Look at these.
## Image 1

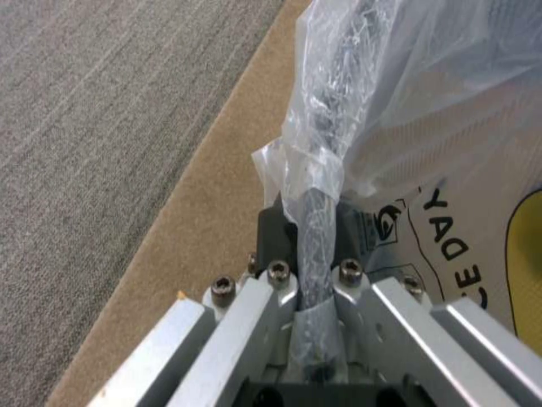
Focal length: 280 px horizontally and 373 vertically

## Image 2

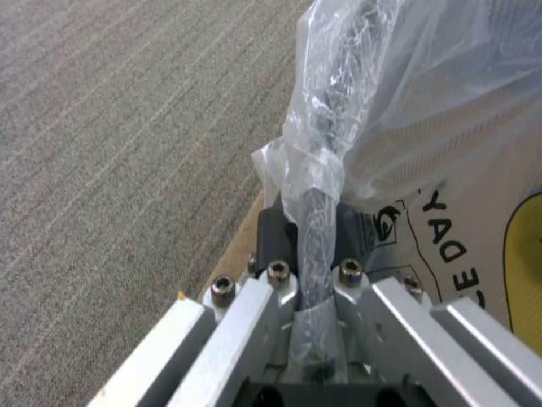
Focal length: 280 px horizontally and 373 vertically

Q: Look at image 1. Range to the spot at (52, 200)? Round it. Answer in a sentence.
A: The camera sees the spot at (52, 200) at a depth of 44 centimetres.
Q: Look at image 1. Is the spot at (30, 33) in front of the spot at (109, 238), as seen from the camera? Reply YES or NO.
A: NO
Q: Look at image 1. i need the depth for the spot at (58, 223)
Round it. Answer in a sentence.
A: The picture puts the spot at (58, 223) at a depth of 42 centimetres.
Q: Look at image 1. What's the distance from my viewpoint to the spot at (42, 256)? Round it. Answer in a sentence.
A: The spot at (42, 256) lies at roughly 40 centimetres from the camera.
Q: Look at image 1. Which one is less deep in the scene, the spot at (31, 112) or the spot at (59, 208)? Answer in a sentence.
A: Comparing the spot at (31, 112) and the spot at (59, 208), the smaller distance from the camera belongs to the spot at (59, 208).
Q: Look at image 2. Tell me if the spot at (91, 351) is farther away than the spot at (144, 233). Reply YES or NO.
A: NO
